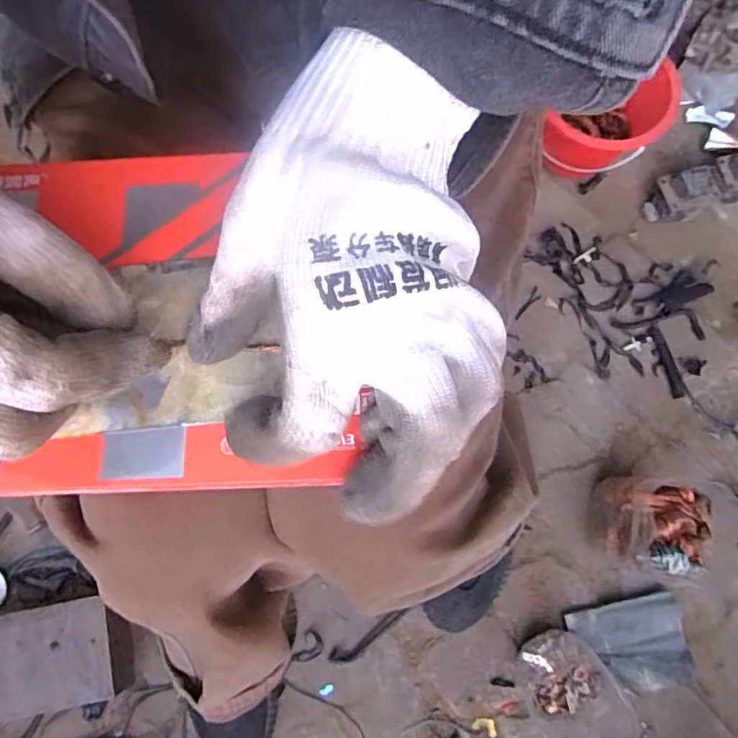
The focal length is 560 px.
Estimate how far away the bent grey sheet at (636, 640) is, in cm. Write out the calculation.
Edge pixels: (568, 631), (679, 605)
Physical span ≈ 13.6 cm
Span in the image = sqrt((679 - 568)^2 + (631 - 605)^2) = 114 px
Depth = focal length * physical span / span in the image = 560 * 13.6 / 114 = 66.8 cm
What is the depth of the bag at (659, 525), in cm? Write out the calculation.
Edge pixels: (594, 525), (712, 525)
Physical span ≈ 13.5 cm
Span in the image = 712 - 594 = 118 px
Depth = focal length * physical span / span in the image = 560 * 13.5 / 118 = 64.1 cm
